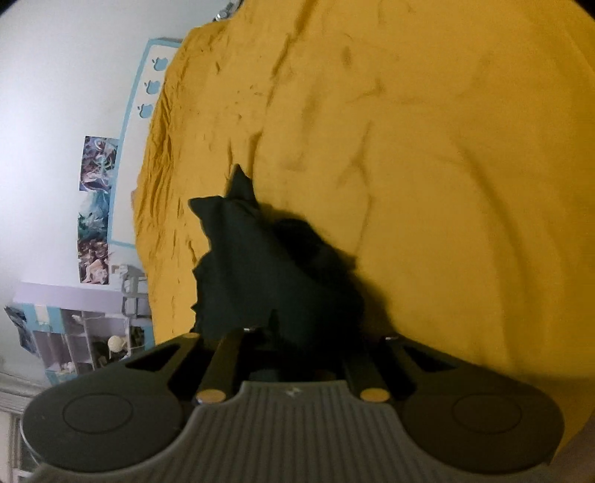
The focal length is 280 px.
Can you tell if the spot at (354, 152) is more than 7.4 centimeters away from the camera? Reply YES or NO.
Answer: YES
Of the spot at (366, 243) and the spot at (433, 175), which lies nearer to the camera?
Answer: the spot at (433, 175)
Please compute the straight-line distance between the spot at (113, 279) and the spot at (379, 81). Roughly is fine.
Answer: ~258 centimeters
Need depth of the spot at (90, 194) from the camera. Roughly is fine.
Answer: ~168 centimeters
